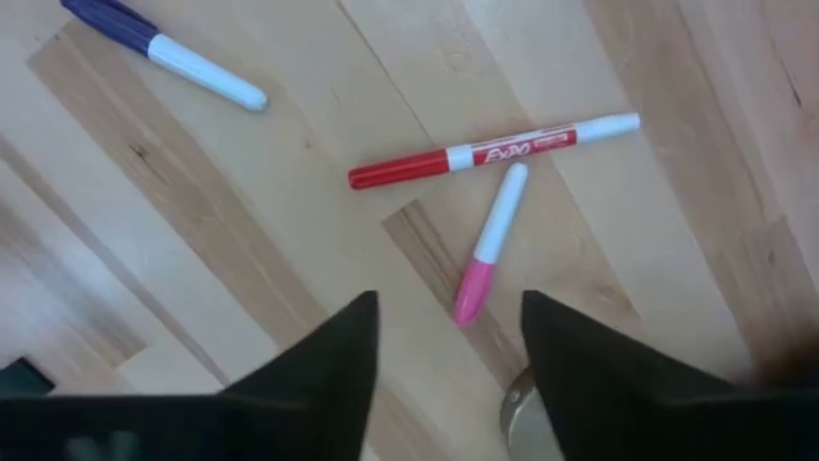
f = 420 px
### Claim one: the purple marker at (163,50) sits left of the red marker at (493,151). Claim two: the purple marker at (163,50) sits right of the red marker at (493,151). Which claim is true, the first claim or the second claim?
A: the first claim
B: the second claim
A: the first claim

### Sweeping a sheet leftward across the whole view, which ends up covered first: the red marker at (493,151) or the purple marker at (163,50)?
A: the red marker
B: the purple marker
A: the red marker

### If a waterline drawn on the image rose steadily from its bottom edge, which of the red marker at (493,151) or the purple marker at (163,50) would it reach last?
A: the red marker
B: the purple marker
B: the purple marker

